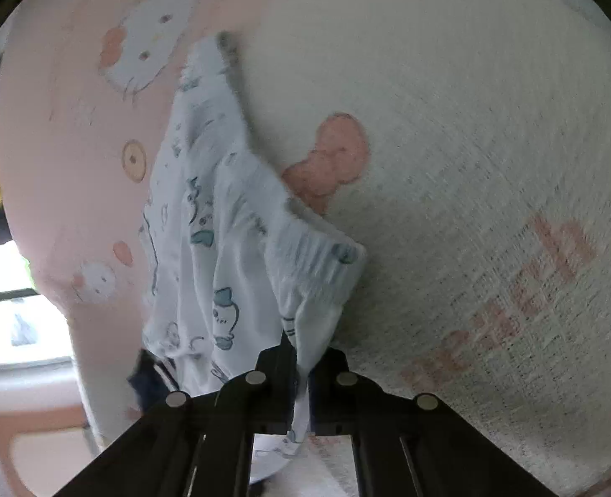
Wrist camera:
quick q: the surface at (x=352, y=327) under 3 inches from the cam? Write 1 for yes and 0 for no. 0
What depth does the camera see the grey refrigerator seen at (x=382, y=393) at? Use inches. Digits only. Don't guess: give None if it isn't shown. None
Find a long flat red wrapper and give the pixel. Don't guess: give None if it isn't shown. None
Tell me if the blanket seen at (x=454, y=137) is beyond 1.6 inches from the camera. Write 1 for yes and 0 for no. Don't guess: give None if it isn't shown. 1
